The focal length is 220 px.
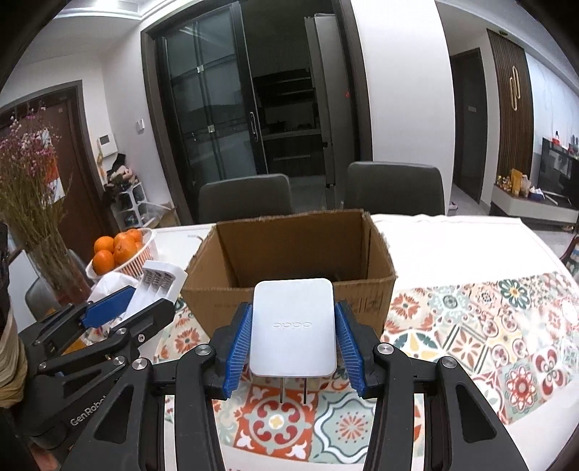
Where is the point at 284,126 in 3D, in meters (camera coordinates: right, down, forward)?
(-0.130, -1.856, 2.999)

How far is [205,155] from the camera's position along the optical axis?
1.52 meters

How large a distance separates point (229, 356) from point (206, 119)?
1.73 meters

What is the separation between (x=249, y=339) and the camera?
10.6cm

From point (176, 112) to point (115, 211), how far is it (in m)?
1.02

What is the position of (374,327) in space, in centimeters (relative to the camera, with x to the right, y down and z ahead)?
(9.4, 8.9, 23.3)

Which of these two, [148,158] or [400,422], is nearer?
[400,422]

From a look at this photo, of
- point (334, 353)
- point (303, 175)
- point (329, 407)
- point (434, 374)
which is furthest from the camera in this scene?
point (303, 175)

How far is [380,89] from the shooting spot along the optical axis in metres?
0.98

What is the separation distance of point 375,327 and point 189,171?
1.80 m

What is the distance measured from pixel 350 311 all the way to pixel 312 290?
23mm

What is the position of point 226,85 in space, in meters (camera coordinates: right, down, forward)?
(-0.459, -1.129, 1.184)

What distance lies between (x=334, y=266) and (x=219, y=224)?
0.645ft

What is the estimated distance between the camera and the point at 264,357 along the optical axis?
103 millimetres

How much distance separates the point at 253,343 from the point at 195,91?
5.852 ft

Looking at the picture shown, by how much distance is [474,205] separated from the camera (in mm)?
2094

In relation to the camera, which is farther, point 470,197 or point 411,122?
point 470,197

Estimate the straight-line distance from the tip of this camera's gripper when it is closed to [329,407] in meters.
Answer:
0.19

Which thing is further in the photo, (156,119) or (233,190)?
(156,119)

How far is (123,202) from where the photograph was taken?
148.6 centimetres

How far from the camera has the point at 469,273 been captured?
0.36 meters

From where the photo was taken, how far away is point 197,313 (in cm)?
24.2

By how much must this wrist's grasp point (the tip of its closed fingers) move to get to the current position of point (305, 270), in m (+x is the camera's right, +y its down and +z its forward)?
(0.020, -0.002, 0.242)

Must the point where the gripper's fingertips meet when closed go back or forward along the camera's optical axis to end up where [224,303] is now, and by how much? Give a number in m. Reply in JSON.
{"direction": "forward", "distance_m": 0.093}

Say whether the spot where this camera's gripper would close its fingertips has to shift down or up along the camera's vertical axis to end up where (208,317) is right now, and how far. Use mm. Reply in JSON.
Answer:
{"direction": "down", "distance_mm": 43}

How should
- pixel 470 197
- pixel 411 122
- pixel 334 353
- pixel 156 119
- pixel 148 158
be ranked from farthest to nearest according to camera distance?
pixel 470 197 → pixel 148 158 → pixel 156 119 → pixel 411 122 → pixel 334 353

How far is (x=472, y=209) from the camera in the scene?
2.01m
